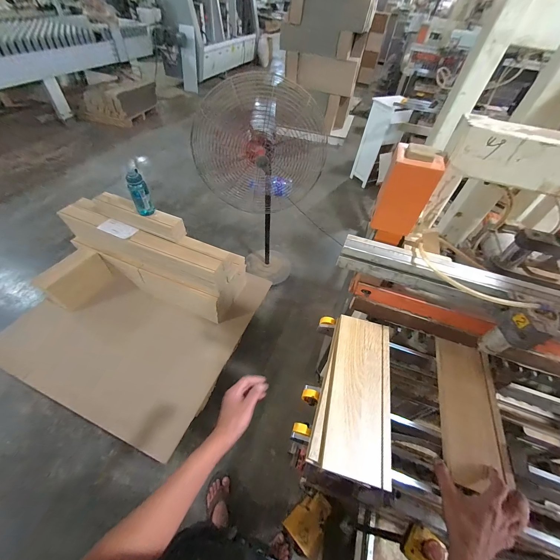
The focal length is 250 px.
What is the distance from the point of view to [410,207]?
48.0 cm

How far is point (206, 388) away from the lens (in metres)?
1.324

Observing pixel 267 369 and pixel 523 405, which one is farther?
pixel 267 369

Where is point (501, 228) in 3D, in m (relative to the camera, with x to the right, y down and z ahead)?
(0.751, -0.173, 0.852)

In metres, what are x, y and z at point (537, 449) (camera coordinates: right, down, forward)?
(0.742, 0.489, 0.725)

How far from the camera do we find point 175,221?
132.1 centimetres

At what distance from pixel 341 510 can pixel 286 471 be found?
28.0 cm

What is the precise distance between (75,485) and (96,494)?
0.102 metres

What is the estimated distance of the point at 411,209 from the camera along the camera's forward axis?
48.1 centimetres

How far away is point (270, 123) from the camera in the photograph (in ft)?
3.934

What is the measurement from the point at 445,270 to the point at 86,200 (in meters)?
1.783

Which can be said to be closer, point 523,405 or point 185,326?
point 523,405

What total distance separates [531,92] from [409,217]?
2.017 feet

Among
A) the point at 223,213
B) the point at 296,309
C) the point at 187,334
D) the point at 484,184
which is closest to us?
the point at 484,184

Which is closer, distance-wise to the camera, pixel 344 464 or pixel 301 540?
pixel 344 464

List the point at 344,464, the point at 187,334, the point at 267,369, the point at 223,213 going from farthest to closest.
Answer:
1. the point at 223,213
2. the point at 267,369
3. the point at 187,334
4. the point at 344,464

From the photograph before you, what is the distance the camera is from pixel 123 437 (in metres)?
1.219

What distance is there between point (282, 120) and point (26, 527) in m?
2.112

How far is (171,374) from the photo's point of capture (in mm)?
1349

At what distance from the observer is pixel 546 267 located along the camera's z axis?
0.674 meters

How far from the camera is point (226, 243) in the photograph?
2325mm

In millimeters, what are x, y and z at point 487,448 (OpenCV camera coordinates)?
(403, 327, 487)

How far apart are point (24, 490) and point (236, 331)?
115.1cm
